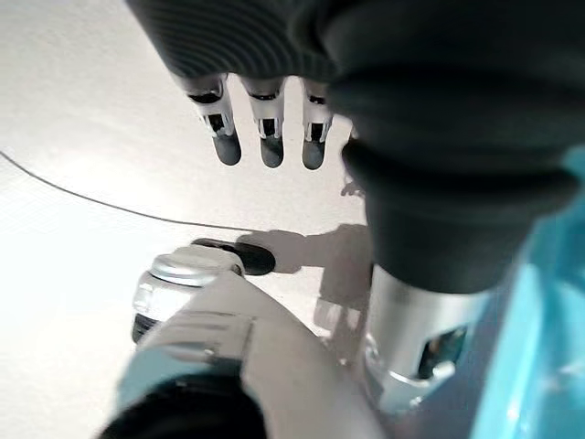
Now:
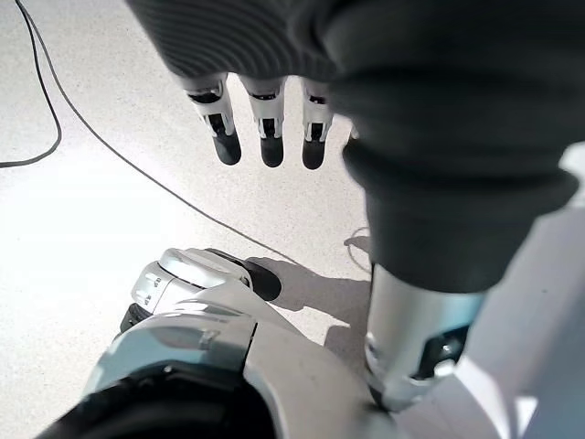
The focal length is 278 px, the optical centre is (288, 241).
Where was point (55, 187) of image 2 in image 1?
[35, 223]
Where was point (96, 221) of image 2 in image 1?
[87, 246]
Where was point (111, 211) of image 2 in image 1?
[98, 232]
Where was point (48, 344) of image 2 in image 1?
[85, 367]
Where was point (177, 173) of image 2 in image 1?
[148, 177]
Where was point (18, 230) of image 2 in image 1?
[16, 275]
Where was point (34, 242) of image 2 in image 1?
[36, 282]
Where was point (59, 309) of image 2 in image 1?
[83, 334]
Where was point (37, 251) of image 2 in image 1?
[41, 288]
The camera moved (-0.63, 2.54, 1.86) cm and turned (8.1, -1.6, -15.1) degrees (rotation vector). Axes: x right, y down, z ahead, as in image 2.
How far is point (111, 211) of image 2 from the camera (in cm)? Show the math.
Same point in image 1: (98, 232)
Lens distortion: small
Corrected for the turn = (98, 232) rotated by (-8.1, 1.6, 15.1) degrees = (114, 224)
Shift in y = 224 - 211 = 13 px
Pixels from centre = 224 - 241 = -17 px
Depth = (focal length · move down - pixels from centre · move ahead) / shift = (278 · 2.54 - (-17) · 1.86) / 13 = (706.12 - (-31.62)) / 13 = 737.74 / 13 = 56.7 cm
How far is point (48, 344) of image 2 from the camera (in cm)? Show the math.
Same point in image 1: (85, 367)
Lens distortion: small
Corrected for the turn = (85, 367) rotated by (-8.1, 1.6, 15.1) degrees = (53, 353)
Shift in y = 353 - 344 = 9 px, too small to triangulate
Estimated depth ≈ 54.1 cm
